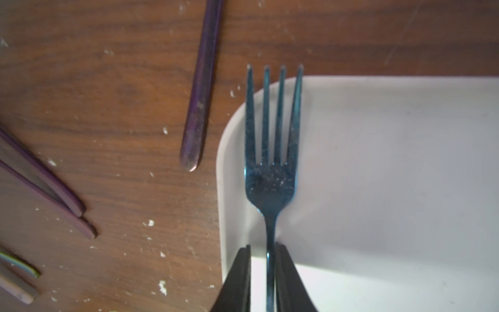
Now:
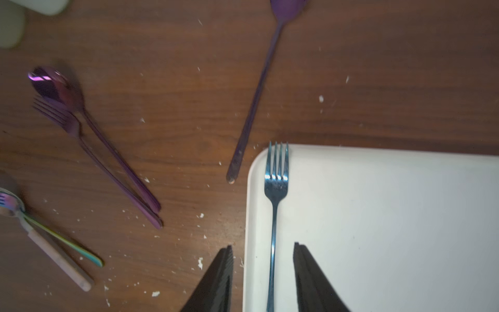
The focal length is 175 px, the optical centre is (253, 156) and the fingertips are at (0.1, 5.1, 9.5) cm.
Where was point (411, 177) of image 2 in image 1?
out of view
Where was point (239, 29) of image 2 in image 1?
out of view
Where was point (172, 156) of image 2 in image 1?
[78, 119]
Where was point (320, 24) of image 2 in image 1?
out of view
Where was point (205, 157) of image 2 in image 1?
[136, 119]
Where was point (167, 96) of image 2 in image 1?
out of view
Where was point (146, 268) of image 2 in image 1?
[93, 285]
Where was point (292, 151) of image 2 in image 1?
[308, 93]
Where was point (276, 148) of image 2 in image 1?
[268, 95]
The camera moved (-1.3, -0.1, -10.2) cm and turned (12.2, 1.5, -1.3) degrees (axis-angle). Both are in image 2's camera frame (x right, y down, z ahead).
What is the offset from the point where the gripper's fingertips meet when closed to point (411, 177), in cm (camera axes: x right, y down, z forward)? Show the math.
In image 1: out of view, so can't triangulate
Depth by eye ≈ 15.4 cm
Right of the camera = (x − centre x) × depth / focal length = (411 − 253) × 15.4 / 175 = 13.9 cm
Down from the camera = (y − centre y) × depth / focal length = (177 − 156) × 15.4 / 175 = 1.8 cm
Offset = (right, down, depth) − fingertips = (13.9, 1.8, 15.4) − (0.1, 5.1, 9.5) = (13.8, -3.3, 5.9) cm
Between the fingers? no
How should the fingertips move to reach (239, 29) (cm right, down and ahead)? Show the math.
In image 1: out of view, so can't triangulate
Depth by eye ≈ 17.5 cm
Right of the camera ≈ -1.4 cm
Down from the camera ≈ -11.9 cm
Offset = (right, down, depth) − fingertips = (-1.4, -11.9, 17.5) − (0.1, 5.1, 9.5) = (-1.5, -17.0, 8.0) cm
Between the fingers? no
